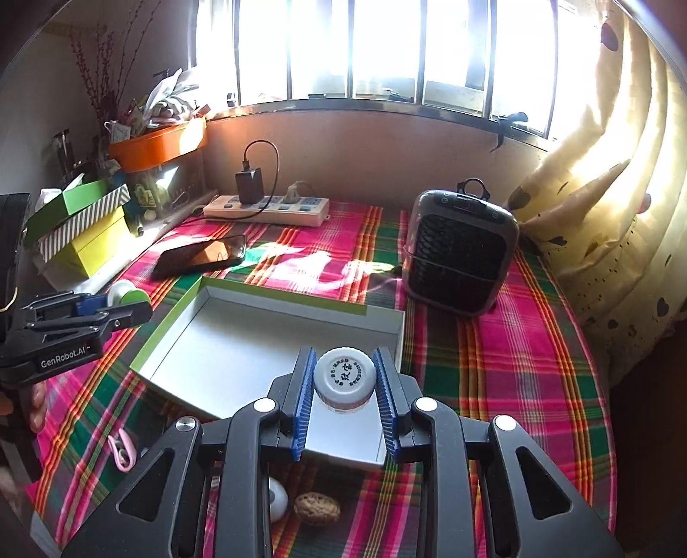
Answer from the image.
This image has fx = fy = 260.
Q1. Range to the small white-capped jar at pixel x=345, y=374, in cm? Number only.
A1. 10.6

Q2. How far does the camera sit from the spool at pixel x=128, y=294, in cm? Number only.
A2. 16.0

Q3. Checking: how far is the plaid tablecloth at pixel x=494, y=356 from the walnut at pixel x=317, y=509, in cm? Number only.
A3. 23.2

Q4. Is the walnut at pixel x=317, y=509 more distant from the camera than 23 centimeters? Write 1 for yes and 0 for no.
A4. 0

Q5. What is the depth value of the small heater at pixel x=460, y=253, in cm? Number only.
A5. 24.7

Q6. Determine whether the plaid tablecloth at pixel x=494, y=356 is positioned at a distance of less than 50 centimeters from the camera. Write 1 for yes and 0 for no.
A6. 1

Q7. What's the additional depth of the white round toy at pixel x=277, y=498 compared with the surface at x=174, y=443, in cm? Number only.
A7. 8.2

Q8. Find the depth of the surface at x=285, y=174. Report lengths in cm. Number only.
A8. 57.5

